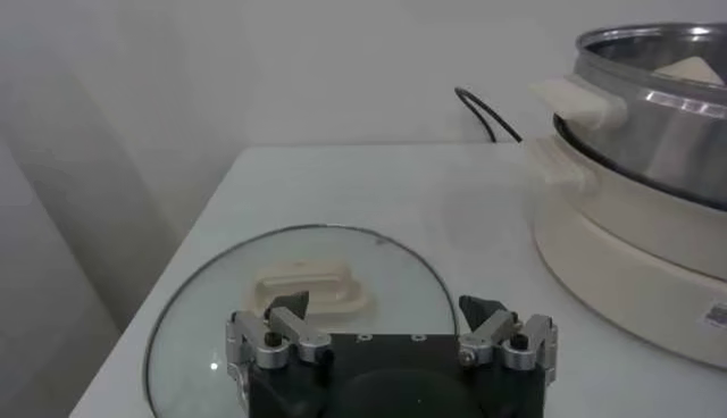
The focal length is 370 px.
Question: The surface at <109, 203> nearer to the lens than the surface at <132, 293>? Return a boolean.
Answer: true

Question: How much extra depth does the surface at <416, 150> have over the surface at <181, 337>?
Answer: 31 centimeters

Question: camera to the surface at <195, 32> distance pls
Answer: 56 centimeters

